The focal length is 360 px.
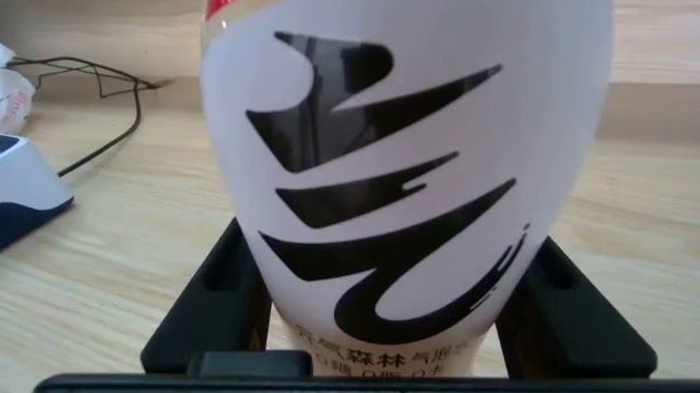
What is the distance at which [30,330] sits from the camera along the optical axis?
0.708 feet

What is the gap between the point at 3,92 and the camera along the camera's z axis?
0.49 meters

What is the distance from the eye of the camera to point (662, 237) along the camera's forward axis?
216mm

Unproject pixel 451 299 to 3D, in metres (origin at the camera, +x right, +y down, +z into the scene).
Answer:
(0.020, 0.020, 0.071)

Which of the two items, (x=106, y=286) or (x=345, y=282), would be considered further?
(x=106, y=286)

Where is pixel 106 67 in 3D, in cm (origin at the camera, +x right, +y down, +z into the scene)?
(-45.4, -24.1, 67.3)

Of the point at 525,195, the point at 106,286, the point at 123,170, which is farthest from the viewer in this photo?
the point at 123,170

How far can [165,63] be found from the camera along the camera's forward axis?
2.070 ft

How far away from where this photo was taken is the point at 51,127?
0.52 meters

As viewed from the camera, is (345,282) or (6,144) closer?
(345,282)

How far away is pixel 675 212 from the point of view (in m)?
0.23

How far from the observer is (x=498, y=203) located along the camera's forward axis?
0.06m

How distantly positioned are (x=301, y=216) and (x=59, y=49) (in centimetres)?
91.7

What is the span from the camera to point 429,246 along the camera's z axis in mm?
63

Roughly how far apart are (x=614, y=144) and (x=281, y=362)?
0.34m

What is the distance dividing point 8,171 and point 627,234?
454 millimetres

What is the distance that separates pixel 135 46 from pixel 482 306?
0.75m

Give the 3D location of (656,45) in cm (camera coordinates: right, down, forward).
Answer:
(29.4, -14.5, 34.4)

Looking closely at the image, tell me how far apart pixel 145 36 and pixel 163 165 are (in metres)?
0.37

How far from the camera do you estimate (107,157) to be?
415 millimetres

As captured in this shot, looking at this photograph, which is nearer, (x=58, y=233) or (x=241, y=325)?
(x=241, y=325)

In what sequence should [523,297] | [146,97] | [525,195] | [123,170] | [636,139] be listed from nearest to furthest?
[525,195] → [523,297] → [636,139] → [123,170] → [146,97]

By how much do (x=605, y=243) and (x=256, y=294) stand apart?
0.22m
